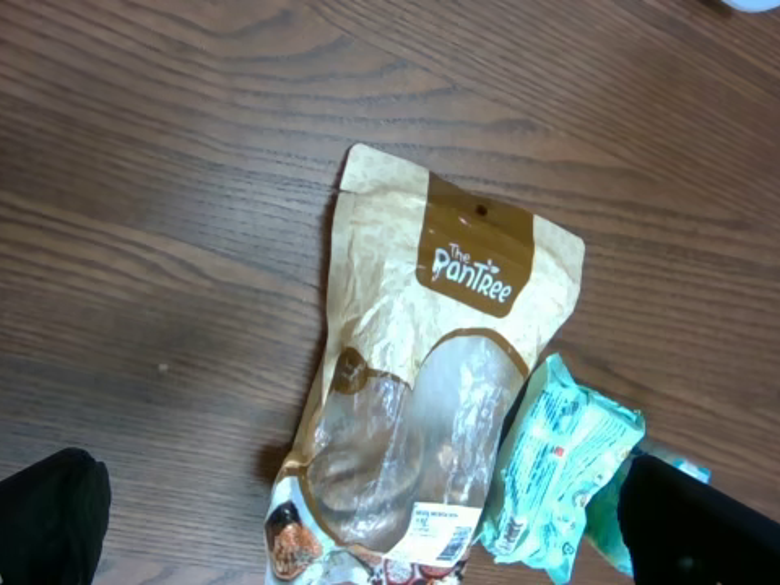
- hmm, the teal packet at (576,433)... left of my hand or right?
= right
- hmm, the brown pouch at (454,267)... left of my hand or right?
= right
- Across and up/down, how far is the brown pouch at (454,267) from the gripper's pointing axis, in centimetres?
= right by 4.9, then down by 3.2
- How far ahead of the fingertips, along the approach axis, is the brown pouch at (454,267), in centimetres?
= 17.1
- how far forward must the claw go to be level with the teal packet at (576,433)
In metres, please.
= 0.161
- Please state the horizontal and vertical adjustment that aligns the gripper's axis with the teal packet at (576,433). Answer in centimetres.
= right by 12.4, then down by 12.9
